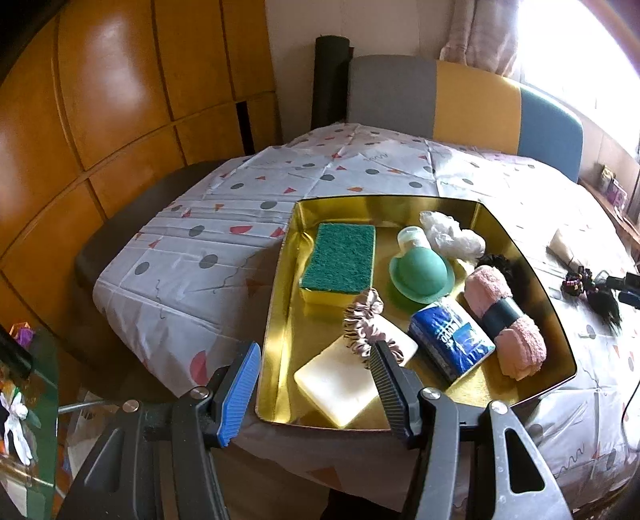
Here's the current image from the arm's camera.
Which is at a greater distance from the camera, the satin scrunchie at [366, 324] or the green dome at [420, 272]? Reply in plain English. When the satin scrunchie at [366, 324] and the green dome at [420, 272] are compared by camera distance, the farther is the green dome.
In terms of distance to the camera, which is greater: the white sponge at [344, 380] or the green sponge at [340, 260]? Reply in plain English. Comparing the white sponge at [344, 380] with the green sponge at [340, 260], the object at greater depth is the green sponge.
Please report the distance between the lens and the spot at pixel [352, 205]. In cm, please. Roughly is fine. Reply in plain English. The spot at pixel [352, 205] has a depth from the camera of 32 centimeters.
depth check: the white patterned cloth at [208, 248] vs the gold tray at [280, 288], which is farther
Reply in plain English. Looking at the white patterned cloth at [208, 248] and the gold tray at [280, 288], the one further back is the white patterned cloth.
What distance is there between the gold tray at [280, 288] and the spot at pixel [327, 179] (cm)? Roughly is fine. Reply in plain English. Going straight from the gold tray at [280, 288] to the spot at pixel [327, 179] covers 32 centimeters.
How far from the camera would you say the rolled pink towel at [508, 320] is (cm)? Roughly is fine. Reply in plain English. Measured from the camera, the rolled pink towel at [508, 320] is 18 centimeters away.
